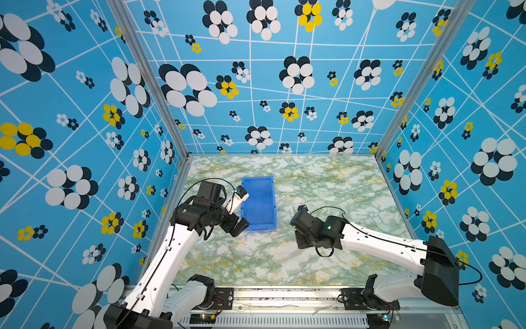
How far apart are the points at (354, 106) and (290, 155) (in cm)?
43.6
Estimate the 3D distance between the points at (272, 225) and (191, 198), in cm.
42.0
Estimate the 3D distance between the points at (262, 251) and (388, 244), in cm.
52.8
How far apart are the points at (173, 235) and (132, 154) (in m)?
0.529
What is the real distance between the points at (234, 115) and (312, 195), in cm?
58.7
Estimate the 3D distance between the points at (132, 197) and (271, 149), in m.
0.746
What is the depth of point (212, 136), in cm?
116.9
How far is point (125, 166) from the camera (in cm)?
76.8
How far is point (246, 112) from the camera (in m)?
1.061
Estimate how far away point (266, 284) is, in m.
0.787
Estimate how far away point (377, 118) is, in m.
1.066
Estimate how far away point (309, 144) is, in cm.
121.4
